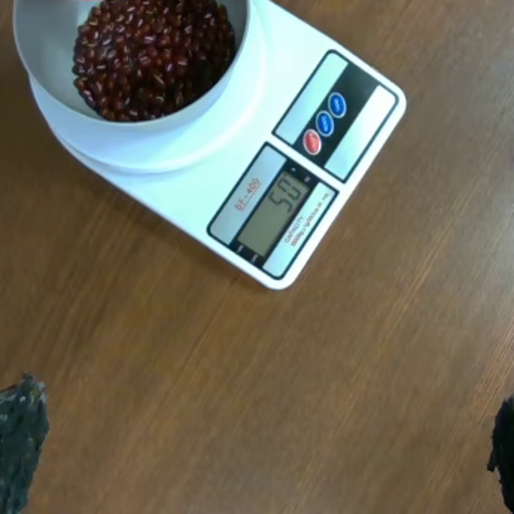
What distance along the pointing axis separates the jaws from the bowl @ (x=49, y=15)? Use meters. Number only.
0.231
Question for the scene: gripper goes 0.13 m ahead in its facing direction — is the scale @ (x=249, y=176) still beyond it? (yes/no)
Yes
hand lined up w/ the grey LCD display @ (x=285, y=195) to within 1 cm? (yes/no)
No
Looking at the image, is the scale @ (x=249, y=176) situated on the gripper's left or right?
left
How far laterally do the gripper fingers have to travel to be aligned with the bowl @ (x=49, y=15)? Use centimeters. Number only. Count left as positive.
+12.9
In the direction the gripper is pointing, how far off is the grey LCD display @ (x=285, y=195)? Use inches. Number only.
8.4
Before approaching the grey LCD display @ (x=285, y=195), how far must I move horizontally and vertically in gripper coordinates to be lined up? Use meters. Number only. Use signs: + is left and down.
-0.005, +0.032
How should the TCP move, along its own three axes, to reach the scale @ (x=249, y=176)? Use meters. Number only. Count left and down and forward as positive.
+0.017, +0.020, +0.217
